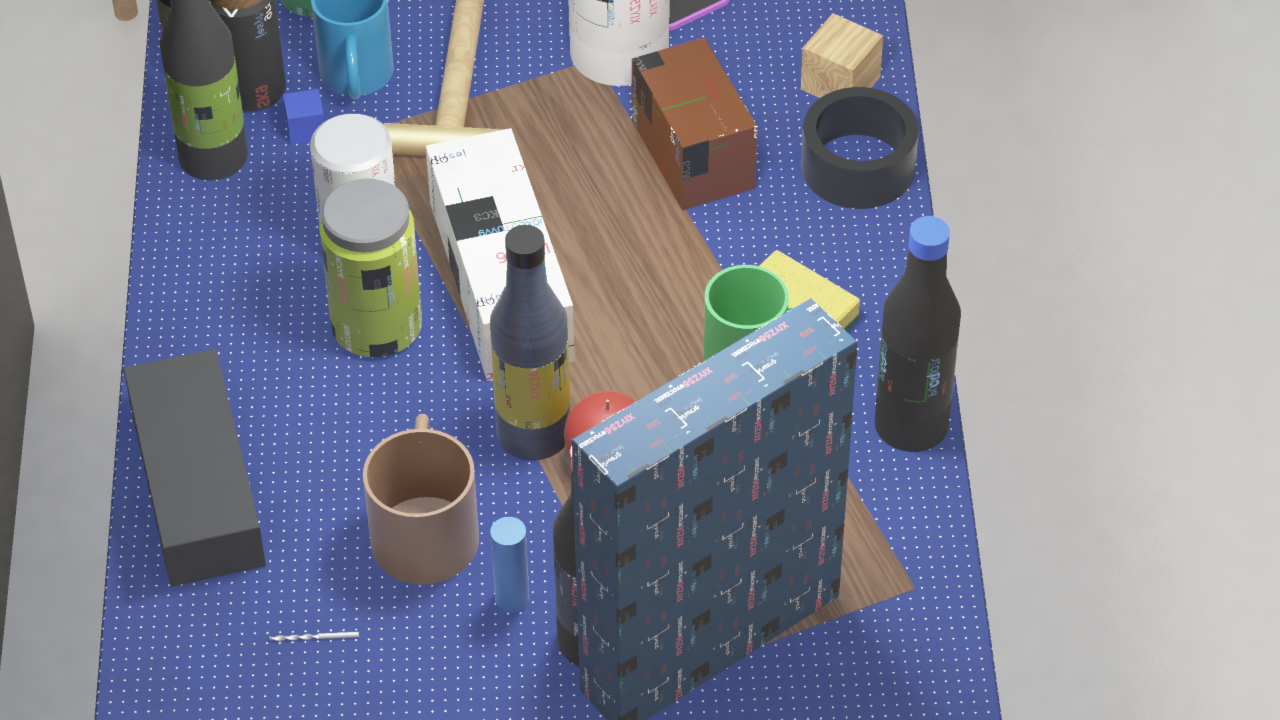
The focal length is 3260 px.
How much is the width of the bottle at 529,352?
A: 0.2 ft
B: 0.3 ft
A
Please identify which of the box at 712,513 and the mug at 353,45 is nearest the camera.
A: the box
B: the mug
A
